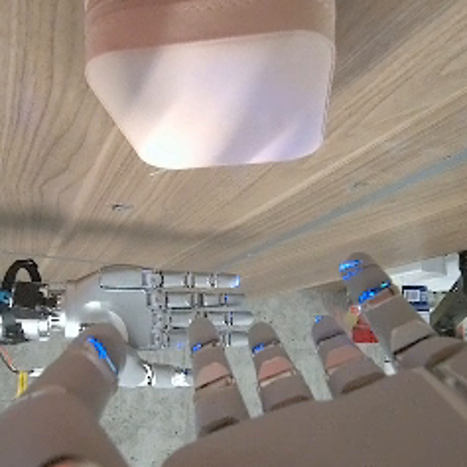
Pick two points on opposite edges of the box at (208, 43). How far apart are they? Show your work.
True span ≈ 9.1 cm
Opposite edges: (85, 43), (333, 43)
Apparent span = 333 - 85 = 248 px
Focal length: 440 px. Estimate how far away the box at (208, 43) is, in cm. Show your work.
Depth = focal length × true span / apparent span = 440 × 9.1 / 248 = 16.1 cm
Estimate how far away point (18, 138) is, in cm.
32.2
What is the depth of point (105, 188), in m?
0.407
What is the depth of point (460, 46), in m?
0.224
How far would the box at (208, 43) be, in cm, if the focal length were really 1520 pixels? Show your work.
Depth = focal length × true span / apparent span = 1520 × 9.1 / 248 = 55.8 cm
